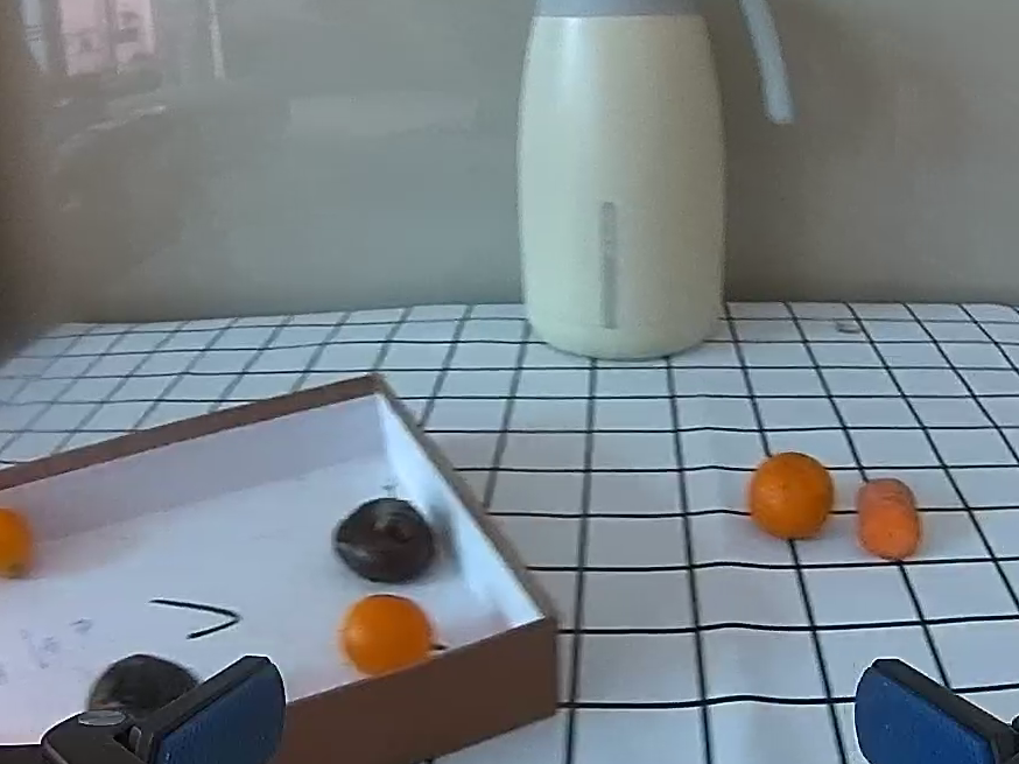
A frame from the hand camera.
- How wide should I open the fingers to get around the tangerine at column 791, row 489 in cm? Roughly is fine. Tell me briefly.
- Roughly 4 cm.
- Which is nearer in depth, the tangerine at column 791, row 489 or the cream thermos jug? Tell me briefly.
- I'd say the tangerine.
